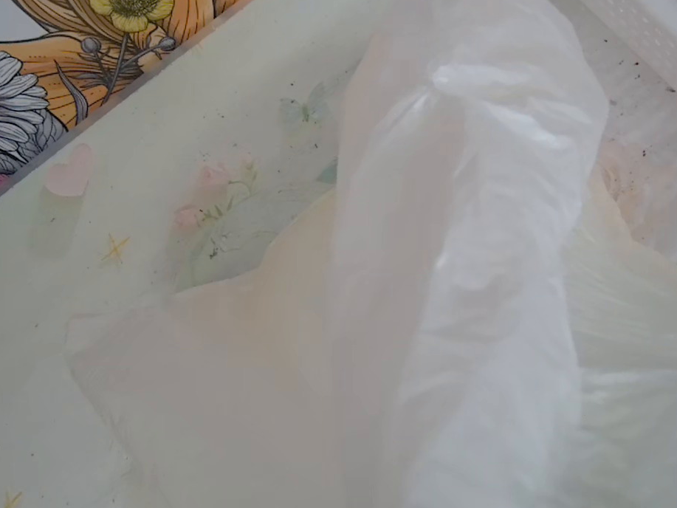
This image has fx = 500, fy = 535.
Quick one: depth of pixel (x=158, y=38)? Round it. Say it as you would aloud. Fifty-one centimetres
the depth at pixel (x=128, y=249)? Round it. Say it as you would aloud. Forty-six centimetres
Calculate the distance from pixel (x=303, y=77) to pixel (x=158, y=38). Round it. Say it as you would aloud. Sixteen centimetres
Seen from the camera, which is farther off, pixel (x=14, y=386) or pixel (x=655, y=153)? Pixel (x=14, y=386)
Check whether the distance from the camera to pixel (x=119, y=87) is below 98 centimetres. Yes
